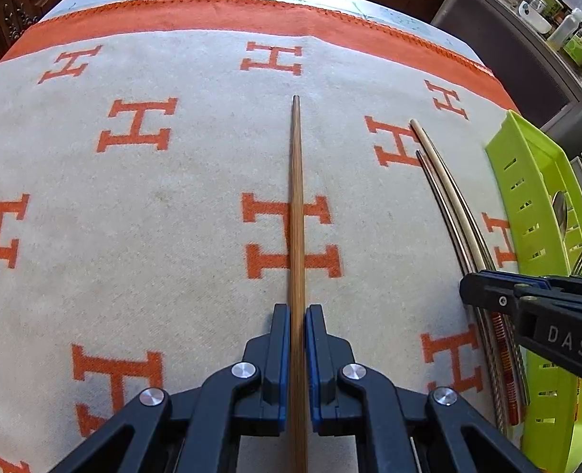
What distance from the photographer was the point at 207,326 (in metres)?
0.120

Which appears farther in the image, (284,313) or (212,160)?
(212,160)

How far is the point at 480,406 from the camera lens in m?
0.129

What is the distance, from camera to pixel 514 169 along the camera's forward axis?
0.187m

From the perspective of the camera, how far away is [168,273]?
0.124 m

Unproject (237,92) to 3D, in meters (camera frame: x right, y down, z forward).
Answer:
(-0.035, -0.095, 0.176)

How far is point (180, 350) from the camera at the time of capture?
113 millimetres

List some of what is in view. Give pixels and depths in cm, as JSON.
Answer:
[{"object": "brown wooden chopstick", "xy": [296, 203], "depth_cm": 15.1}]

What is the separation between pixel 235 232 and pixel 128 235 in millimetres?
53

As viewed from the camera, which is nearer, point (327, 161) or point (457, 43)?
point (327, 161)

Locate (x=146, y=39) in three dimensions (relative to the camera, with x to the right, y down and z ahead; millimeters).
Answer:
(-121, -165, 183)

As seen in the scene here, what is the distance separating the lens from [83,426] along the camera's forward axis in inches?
3.38

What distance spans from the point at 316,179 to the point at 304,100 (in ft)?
0.213

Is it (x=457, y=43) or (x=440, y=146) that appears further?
(x=457, y=43)

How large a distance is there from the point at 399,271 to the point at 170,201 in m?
0.125

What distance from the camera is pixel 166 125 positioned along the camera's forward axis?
0.154 m

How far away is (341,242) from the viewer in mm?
150

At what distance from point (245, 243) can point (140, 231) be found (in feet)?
0.172
